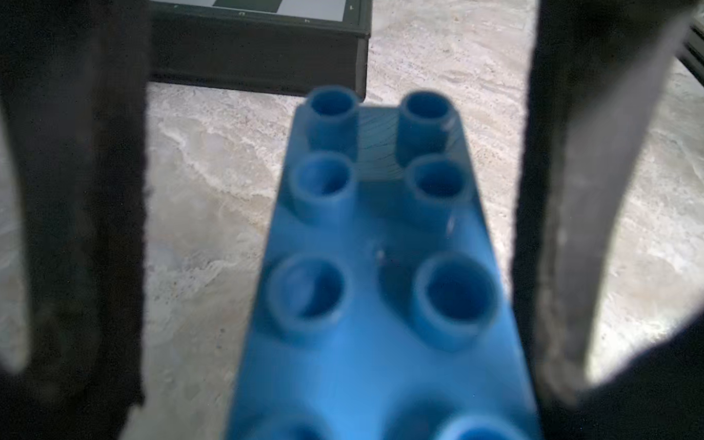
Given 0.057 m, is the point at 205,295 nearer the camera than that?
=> no
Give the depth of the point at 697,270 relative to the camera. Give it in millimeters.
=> 166 mm
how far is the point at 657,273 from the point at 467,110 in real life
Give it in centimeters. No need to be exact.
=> 14 cm
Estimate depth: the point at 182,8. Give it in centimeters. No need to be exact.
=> 20 cm
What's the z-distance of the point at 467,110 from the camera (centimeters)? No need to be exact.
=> 23 cm
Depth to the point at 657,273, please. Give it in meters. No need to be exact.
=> 0.16 m
